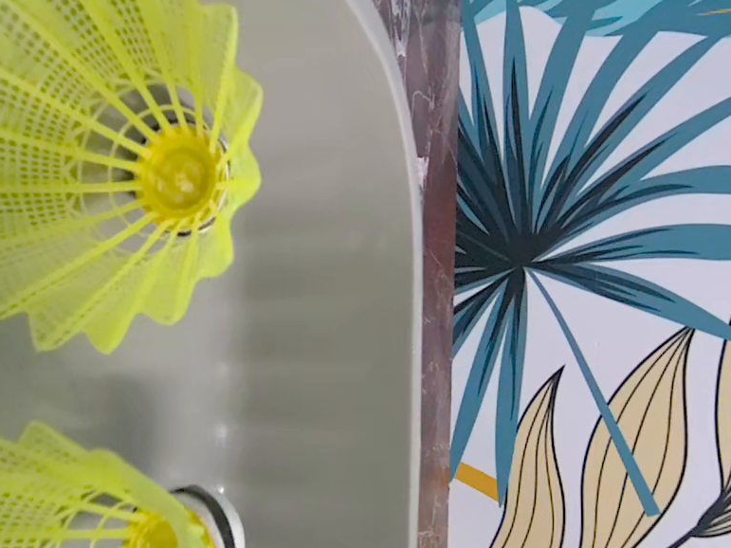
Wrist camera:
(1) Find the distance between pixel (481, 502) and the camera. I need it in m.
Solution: 0.595 m
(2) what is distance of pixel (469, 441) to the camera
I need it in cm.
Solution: 59.8 cm
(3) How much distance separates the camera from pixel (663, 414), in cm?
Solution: 55.4 cm
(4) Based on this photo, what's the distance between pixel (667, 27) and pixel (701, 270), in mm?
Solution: 179 mm
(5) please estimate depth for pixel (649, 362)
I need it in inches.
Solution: 22.0 in
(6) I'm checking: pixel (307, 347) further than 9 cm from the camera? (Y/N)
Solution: Y
